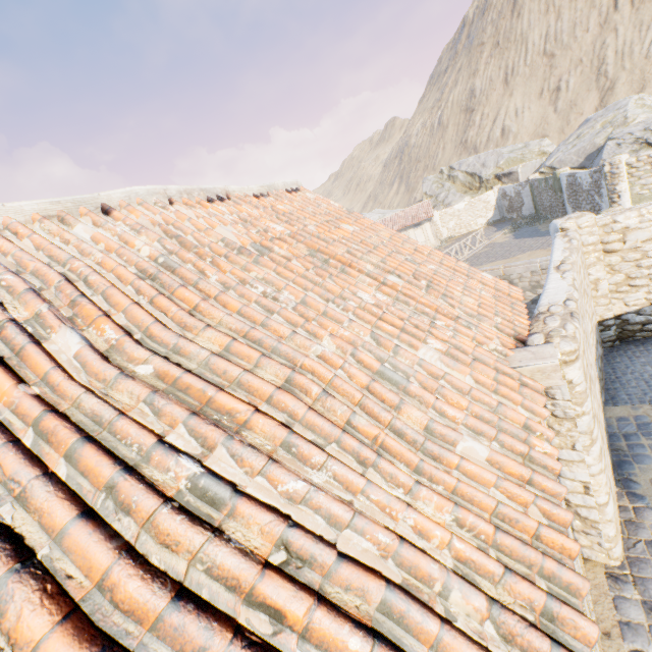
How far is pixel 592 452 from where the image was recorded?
141 inches

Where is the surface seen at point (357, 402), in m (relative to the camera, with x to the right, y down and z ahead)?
(0.20, 0.48, 2.05)

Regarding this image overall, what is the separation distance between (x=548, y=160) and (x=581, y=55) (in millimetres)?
36098

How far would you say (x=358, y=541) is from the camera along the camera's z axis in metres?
1.40

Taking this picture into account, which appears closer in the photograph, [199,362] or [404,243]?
[199,362]

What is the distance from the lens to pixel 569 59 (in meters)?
46.8

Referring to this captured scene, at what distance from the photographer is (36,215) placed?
2527 mm

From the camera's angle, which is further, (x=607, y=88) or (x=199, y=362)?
(x=607, y=88)

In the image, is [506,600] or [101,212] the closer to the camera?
[506,600]

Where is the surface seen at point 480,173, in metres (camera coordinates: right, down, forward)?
(16.24, -16.03, 34.31)

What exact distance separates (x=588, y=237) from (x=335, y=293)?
23.4 ft

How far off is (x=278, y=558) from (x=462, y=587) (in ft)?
2.51

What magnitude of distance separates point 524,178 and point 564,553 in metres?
37.0

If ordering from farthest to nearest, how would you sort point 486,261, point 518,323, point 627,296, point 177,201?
point 486,261, point 627,296, point 518,323, point 177,201

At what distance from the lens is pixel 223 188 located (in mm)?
4359

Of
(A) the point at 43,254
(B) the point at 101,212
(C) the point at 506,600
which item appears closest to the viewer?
(C) the point at 506,600

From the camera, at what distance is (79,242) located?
2424 millimetres

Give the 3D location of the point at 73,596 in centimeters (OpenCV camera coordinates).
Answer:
(-79, 85, 102)

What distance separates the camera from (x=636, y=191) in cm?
1452

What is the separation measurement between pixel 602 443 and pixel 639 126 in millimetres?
25106

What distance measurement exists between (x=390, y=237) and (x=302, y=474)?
4.47 meters

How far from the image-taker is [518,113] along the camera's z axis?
49875mm

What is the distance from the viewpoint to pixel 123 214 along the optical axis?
2.96 m
